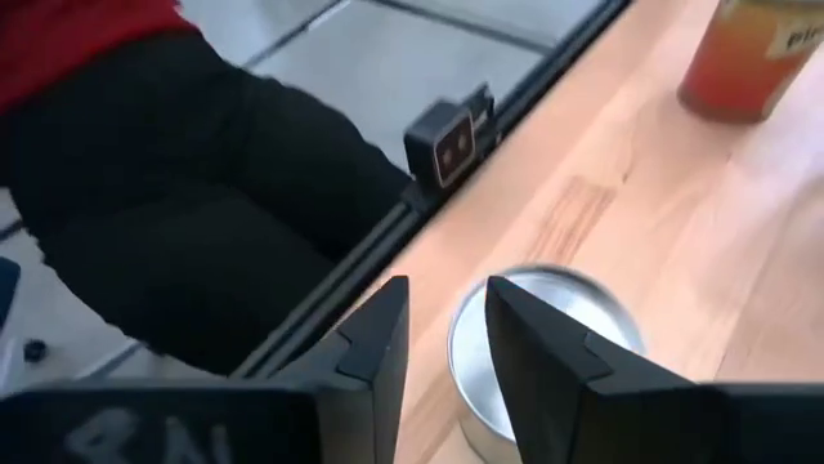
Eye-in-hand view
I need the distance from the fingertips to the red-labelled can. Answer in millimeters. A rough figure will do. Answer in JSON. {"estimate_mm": 296}
